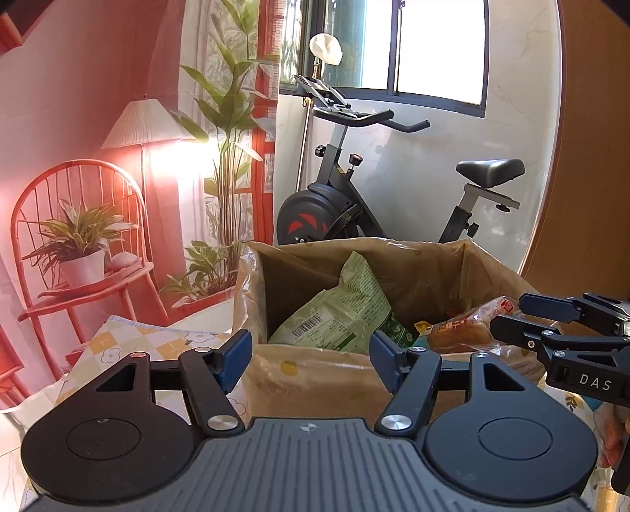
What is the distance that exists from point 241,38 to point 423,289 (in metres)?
0.885

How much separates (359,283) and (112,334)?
18.39 inches

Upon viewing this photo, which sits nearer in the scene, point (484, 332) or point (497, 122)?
point (484, 332)

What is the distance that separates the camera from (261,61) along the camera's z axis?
784 millimetres

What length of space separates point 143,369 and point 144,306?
87.0 cm

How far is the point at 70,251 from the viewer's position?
1.873 feet

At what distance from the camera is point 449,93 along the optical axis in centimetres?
108.8

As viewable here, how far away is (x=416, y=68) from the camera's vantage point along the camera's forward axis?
1.142 meters

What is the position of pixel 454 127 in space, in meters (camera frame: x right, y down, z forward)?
(0.601, -0.574, 1.018)

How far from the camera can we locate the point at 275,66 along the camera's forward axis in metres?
0.833

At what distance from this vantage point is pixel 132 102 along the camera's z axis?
1.822 feet

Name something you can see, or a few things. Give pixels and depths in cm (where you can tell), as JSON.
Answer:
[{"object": "small yellow wrapper", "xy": [423, 326]}, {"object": "worktop", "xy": [130, 343], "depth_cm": 45.2}, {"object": "clear plastic bag", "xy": [246, 284]}, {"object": "cardboard box", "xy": [315, 378], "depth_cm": 16.6}, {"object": "green snack packet", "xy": [347, 311], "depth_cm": 30.9}]

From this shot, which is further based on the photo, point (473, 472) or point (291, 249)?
point (291, 249)

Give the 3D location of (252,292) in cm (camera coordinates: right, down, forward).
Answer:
(-4.7, 2.2, 24.2)

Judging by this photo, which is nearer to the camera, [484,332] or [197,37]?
[484,332]

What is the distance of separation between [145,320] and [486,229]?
1318mm

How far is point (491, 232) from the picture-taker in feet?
3.437

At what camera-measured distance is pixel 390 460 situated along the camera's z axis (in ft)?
0.155
